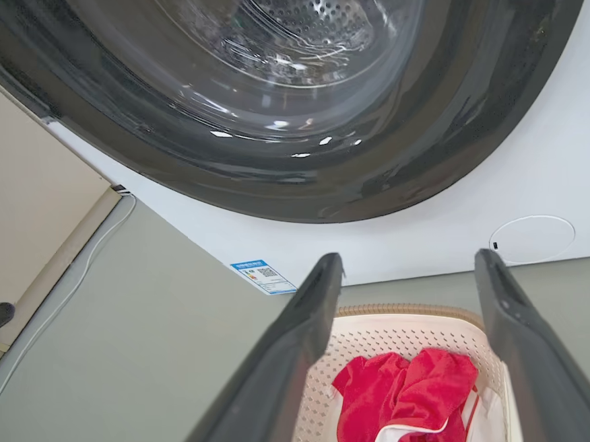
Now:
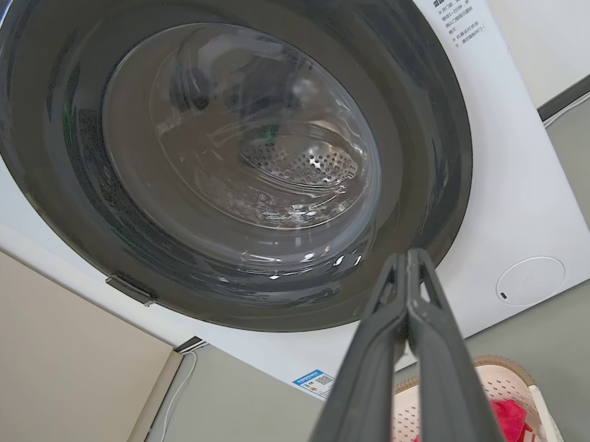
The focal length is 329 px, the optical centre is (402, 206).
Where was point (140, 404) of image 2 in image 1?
[62, 233]
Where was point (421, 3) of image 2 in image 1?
out of view
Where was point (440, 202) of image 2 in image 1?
[483, 106]
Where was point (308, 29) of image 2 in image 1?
out of view
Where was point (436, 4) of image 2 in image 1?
out of view
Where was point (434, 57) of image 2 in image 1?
out of view
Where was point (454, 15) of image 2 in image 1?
out of view
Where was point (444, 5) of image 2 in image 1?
out of view
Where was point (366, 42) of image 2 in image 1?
out of view
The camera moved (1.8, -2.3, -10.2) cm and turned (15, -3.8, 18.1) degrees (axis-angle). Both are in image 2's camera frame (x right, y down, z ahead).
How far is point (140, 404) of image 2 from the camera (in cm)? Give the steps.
Same point in image 1: (62, 233)
Lens distortion: too large to triangulate
Depth by eye ~ 76.6 cm
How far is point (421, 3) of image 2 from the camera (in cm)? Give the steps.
Same point in image 1: out of view, so can't triangulate
Depth by eye ~ 25.8 cm
